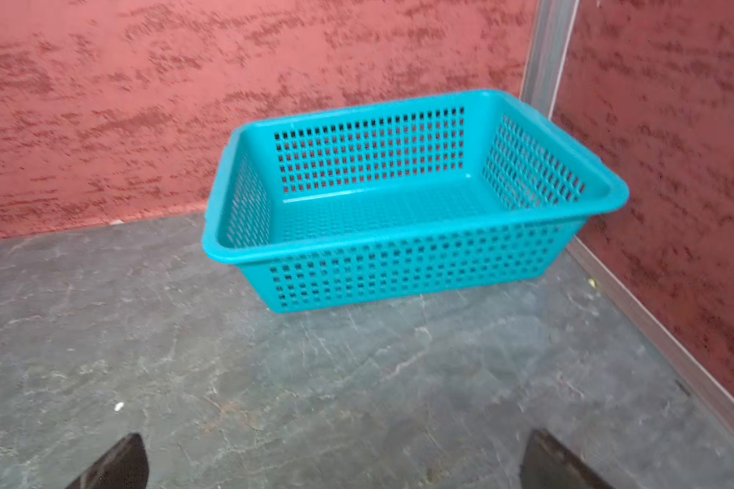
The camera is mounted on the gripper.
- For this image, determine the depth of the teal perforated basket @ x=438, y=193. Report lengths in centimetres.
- 51.1 cm or so.
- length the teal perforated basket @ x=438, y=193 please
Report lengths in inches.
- That's around 13.7 in.
